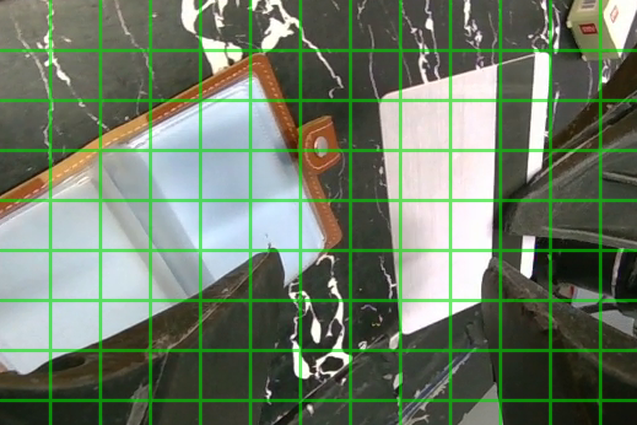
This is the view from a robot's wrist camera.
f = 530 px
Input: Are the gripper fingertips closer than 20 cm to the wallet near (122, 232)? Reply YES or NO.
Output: YES.
